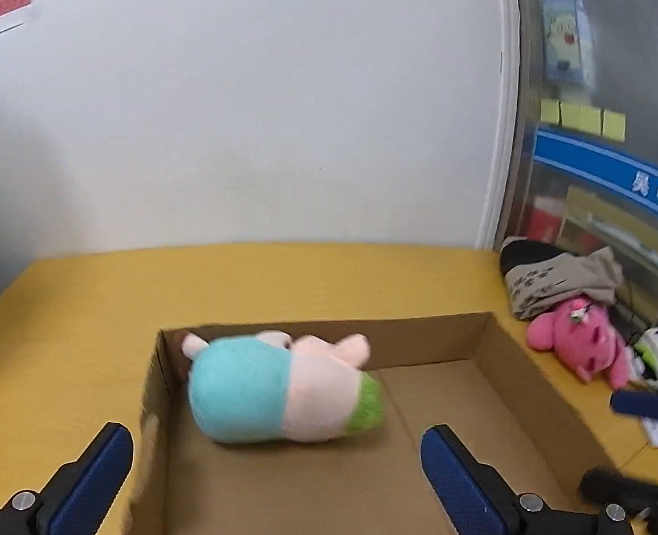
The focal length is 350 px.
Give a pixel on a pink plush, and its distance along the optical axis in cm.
(579, 344), 48.2 centimetres
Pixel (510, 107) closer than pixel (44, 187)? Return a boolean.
False
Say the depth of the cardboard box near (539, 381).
36.3 centimetres.
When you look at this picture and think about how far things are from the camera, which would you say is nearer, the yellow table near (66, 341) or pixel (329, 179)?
The yellow table near (66, 341).
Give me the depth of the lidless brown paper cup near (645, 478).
Not in this picture.
